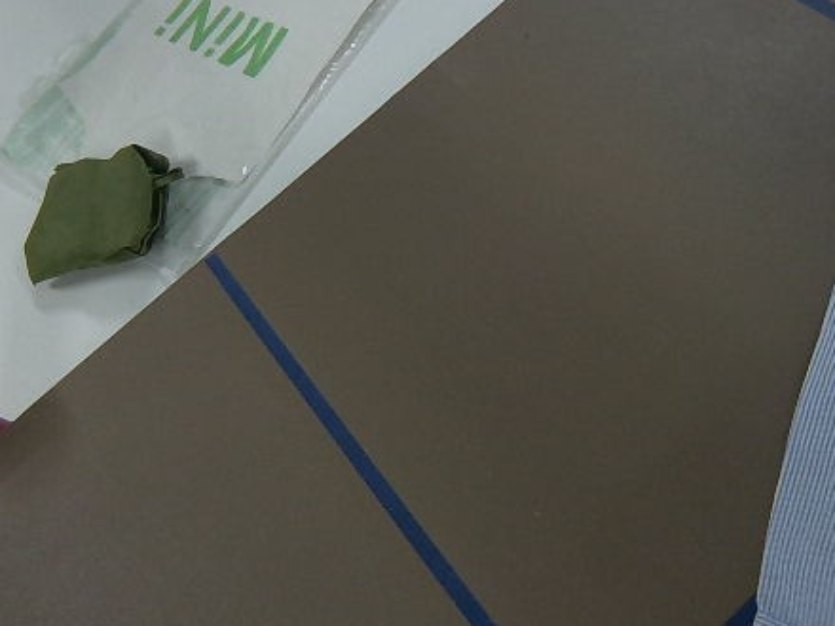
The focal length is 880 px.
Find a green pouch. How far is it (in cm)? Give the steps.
Pixel: (92, 213)
Opposite edges: (31, 230), (170, 191)
Size in the image = sqrt((170 - 31)^2 + (230 - 191)^2) = 144 px
Physical size ≈ 12.3 cm
Depth = focal length * physical size / size in the image = 880 * 12.3 / 144 = 75.2 cm
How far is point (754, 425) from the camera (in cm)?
45.6
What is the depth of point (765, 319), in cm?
47.9
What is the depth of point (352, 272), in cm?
57.0
